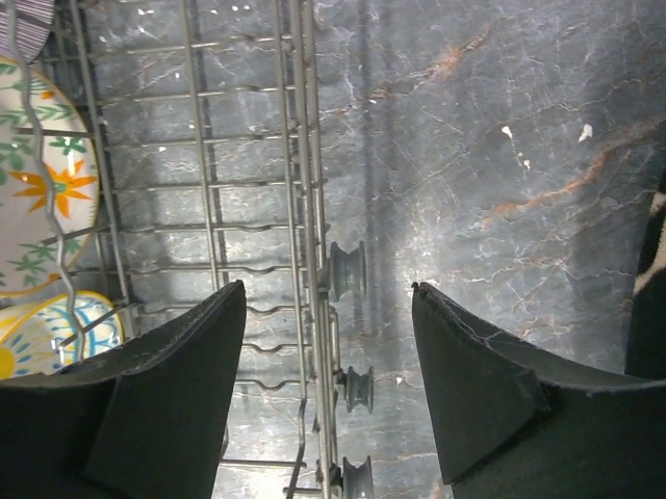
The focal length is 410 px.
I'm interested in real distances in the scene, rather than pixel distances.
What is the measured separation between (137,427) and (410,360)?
0.816 ft

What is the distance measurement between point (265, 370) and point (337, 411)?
0.207 feet

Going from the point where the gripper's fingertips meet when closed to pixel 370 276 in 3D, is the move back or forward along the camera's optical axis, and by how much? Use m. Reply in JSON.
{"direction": "forward", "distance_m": 0.132}

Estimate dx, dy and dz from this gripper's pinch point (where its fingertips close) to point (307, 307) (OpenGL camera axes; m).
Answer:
(-0.016, -0.024, -0.142)

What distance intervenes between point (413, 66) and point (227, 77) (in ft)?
0.385

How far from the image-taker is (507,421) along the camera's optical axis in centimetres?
7.1

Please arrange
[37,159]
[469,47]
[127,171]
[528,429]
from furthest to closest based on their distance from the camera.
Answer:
1. [127,171]
2. [469,47]
3. [37,159]
4. [528,429]

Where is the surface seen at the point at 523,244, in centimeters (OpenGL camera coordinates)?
(12.6, 0.4, -26.7)

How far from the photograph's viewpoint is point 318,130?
0.260 m

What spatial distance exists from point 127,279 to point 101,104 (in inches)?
4.81

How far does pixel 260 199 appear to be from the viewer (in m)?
0.275

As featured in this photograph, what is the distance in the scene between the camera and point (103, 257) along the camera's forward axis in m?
0.295

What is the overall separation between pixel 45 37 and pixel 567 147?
333 mm

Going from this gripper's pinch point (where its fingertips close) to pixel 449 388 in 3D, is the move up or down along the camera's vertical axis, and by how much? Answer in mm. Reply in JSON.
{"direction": "down", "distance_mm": 19}

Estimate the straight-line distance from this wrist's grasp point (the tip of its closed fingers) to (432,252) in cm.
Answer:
14.3

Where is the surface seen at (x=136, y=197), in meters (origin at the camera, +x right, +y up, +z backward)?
(-0.137, 0.038, -0.282)

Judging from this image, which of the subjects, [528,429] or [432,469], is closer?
[528,429]

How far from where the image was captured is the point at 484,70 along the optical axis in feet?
0.802

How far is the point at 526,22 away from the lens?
23.6 cm

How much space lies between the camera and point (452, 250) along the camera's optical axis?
0.272m

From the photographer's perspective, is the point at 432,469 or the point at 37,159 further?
the point at 432,469

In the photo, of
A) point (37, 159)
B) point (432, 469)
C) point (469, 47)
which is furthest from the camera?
point (432, 469)

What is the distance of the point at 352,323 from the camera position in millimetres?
291

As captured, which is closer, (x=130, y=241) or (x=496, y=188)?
(x=496, y=188)

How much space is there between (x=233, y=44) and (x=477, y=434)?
0.838 feet

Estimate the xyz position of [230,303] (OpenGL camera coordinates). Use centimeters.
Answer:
(-3.2, -1.6, -12.7)

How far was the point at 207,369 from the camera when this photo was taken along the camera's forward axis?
0.343 ft
